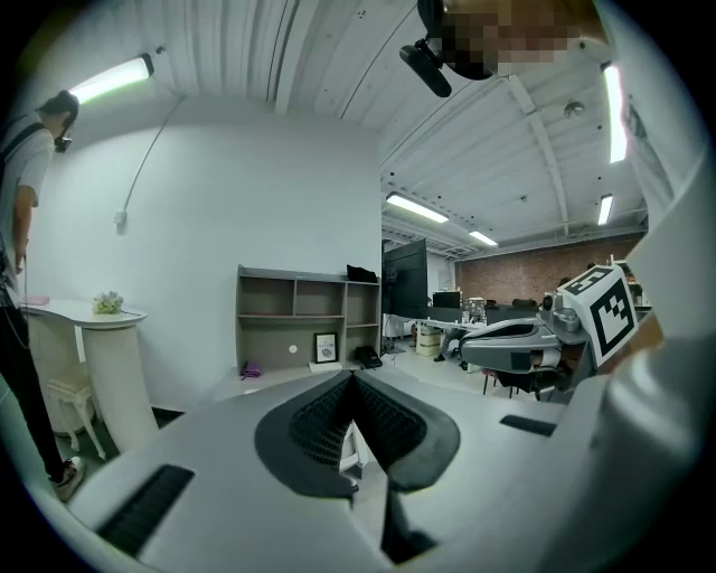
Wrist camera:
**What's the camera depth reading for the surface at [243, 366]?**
0.79 meters

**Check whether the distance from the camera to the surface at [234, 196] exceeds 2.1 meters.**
no

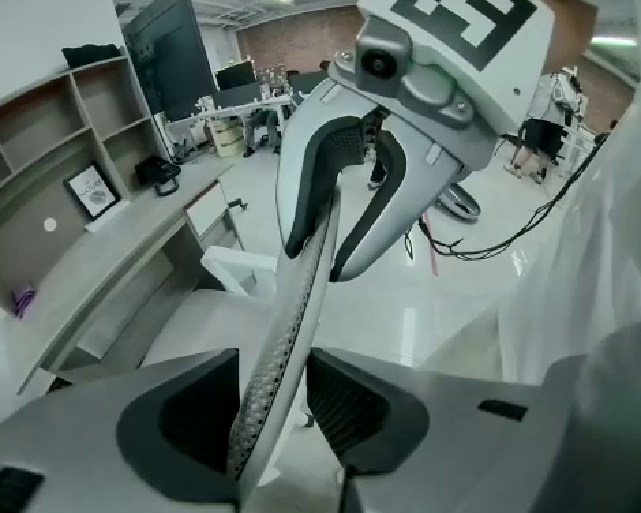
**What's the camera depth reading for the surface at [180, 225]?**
0.58 meters

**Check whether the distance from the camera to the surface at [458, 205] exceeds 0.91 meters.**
yes

